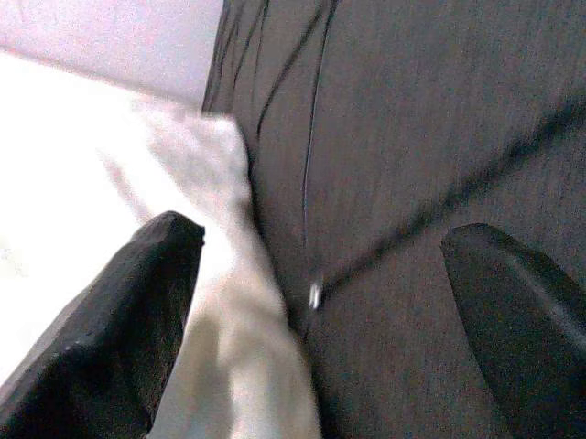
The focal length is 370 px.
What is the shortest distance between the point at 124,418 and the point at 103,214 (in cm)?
15.4

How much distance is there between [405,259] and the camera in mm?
142

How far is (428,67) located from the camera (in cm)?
14.6

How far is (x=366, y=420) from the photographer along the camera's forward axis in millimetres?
149

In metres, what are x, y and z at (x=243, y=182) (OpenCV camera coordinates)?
(-0.048, -0.034, 0.362)

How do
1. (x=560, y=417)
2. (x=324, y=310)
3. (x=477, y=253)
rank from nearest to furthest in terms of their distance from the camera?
(x=560, y=417)
(x=477, y=253)
(x=324, y=310)

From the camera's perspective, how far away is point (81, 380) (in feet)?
0.18

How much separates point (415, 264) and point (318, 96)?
0.16 m

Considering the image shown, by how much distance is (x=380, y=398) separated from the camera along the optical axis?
0.471 ft

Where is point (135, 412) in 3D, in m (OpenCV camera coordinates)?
(-0.028, 0.034, 0.066)

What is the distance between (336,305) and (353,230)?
3.9 centimetres

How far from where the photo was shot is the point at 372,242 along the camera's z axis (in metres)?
0.17

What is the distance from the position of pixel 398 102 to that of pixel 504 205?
7.1 centimetres

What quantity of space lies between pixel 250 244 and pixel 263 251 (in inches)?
1.38

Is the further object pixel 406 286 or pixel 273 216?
pixel 273 216

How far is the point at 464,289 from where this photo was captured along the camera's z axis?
0.09 metres

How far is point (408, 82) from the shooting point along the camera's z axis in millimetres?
156

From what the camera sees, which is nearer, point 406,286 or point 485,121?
point 485,121

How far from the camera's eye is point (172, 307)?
78mm

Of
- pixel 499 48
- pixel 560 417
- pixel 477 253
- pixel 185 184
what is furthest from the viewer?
pixel 185 184

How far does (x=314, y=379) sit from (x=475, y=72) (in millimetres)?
159

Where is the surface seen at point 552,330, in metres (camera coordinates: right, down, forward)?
(0.043, 0.019, 0.062)
